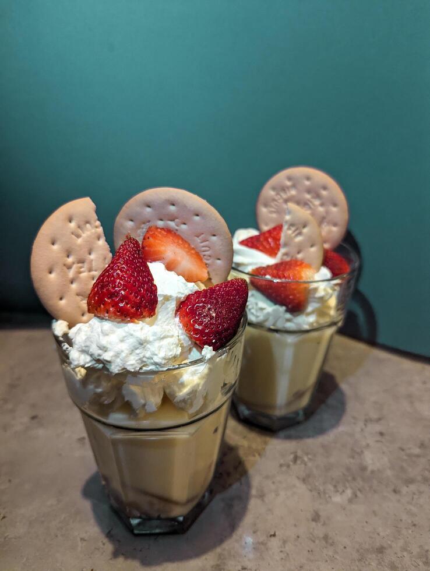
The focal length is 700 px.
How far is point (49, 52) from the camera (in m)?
0.429
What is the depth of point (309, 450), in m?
0.404
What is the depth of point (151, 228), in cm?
34.6
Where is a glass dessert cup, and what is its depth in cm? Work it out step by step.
Position in the image: (157, 439)
Edge pixels: (136, 534), (244, 317)
Size in the image = sqrt((244 - 136)^2 + (534 - 317)^2) = 242 px
Actual size ≈ 11.2 cm
Depth = focal length * actual size / size in the image = 700 * 11.2 / 242 = 32.4 cm
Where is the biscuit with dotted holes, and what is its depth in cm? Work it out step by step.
Position in the image: (69, 260)
Edge pixels: (60, 319), (79, 198)
Size in the image = sqrt((79 - 60)^2 + (319 - 198)^2) = 122 px
Actual size ≈ 5.6 cm
Depth = focal length * actual size / size in the image = 700 * 5.6 / 122 = 32.1 cm
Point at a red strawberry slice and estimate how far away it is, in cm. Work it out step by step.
Position in the image: (124, 286)
Edge pixels: (115, 319), (138, 242)
Size in the image = sqrt((138 - 115)^2 + (319 - 242)^2) = 80 px
Actual size ≈ 3.4 cm
Depth = focal length * actual size / size in the image = 700 * 3.4 / 80 = 29.8 cm
